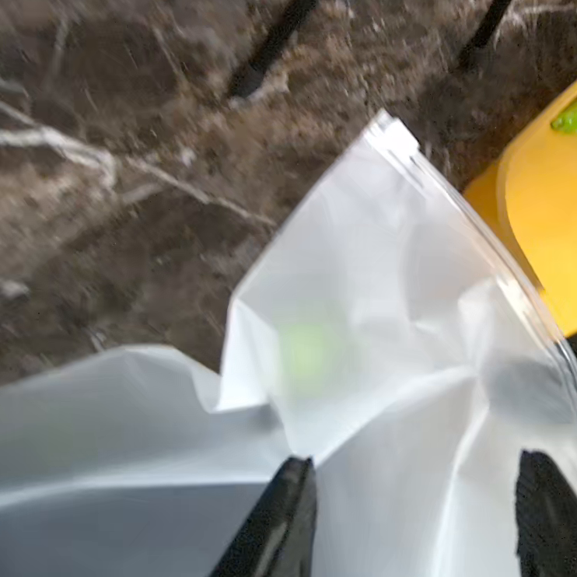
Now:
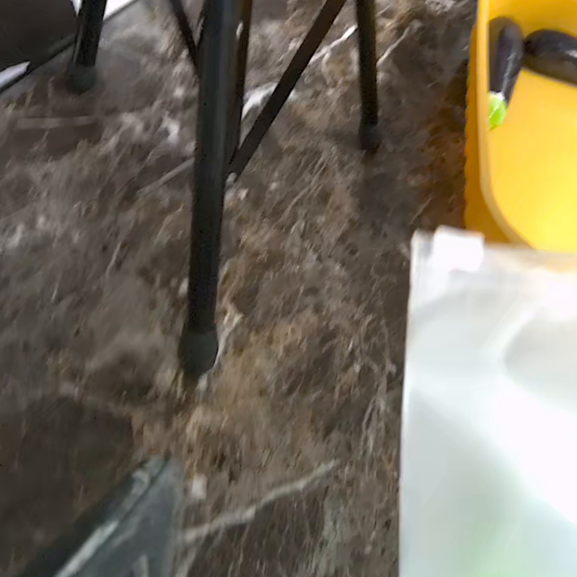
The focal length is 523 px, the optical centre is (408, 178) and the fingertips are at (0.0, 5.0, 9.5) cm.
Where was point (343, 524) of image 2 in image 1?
[249, 257]
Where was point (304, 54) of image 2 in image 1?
out of view
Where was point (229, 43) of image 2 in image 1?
out of view
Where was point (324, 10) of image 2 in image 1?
out of view
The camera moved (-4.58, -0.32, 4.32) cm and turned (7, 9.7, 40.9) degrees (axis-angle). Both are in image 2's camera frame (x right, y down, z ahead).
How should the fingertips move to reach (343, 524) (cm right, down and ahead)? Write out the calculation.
Same point in image 1: (249, 257)
Lens distortion: small, but non-square pixels can throw off triangulation
Depth by eye ≈ 23.8 cm
Right of the camera ≈ -2.9 cm
Down from the camera ≈ 14.8 cm
Offset = (right, down, depth) − fingertips = (-2.9, 14.8, 23.8) − (0.0, 5.0, 9.5) = (-2.9, 9.8, 14.3) cm
Is that point where the fingertips would close? no
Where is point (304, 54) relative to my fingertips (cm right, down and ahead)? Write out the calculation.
Same point in image 1: out of view, so can't triangulate
Depth by eye ≈ 30.1 cm
Right of the camera ≈ -6.0 cm
Down from the camera ≈ -6.7 cm
Offset = (right, down, depth) − fingertips = (-6.0, -6.7, 30.1) − (0.0, 5.0, 9.5) = (-6.0, -11.7, 20.6) cm
Is that point where the fingertips would close? no
